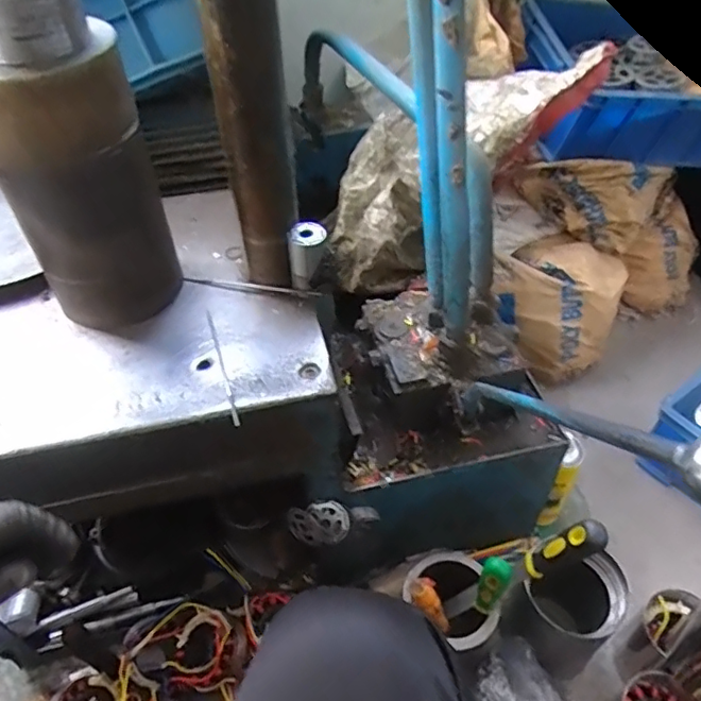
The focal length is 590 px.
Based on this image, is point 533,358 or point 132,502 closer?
point 132,502

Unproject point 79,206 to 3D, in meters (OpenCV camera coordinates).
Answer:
(-0.236, -0.125, 0.514)

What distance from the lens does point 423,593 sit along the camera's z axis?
0.672 metres

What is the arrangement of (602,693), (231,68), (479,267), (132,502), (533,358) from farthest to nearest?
(533,358), (602,693), (479,267), (132,502), (231,68)

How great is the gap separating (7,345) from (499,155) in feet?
1.924

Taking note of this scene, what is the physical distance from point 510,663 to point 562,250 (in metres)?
0.697

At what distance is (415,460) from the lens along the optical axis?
708 mm

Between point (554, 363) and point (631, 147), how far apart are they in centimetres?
39.8

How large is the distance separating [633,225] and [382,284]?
0.555 m

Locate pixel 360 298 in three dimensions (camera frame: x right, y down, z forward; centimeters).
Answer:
(1.4, -7.1, 81.9)

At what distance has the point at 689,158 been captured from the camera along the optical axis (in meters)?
1.073

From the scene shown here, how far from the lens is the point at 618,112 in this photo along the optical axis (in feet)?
3.160

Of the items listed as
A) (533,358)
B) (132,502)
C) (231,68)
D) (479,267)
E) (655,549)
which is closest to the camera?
(231,68)

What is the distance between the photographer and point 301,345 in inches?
23.30

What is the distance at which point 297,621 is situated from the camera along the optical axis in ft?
1.311

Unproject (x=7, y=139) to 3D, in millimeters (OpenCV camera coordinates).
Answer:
(-270, -166, 465)

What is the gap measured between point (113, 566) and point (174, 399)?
404 mm

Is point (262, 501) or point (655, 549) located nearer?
point (262, 501)

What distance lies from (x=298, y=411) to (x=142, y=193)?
0.250 m

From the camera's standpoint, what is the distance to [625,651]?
767 mm

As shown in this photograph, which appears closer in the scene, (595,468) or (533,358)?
(595,468)

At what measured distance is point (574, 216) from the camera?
42.02 inches

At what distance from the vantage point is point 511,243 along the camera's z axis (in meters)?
1.114
